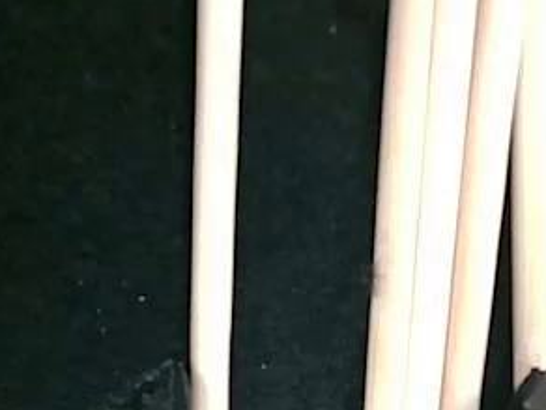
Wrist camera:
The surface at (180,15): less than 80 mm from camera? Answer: nope
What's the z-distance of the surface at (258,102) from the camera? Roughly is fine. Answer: 122 mm
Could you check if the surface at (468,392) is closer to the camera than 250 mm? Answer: yep
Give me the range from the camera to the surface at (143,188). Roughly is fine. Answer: 124 mm
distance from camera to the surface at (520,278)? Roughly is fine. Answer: 128 mm
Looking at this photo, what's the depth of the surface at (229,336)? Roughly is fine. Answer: 128 mm
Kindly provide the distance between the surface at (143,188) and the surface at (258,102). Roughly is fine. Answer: 21 mm
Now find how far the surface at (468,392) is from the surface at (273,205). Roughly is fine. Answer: 42 mm
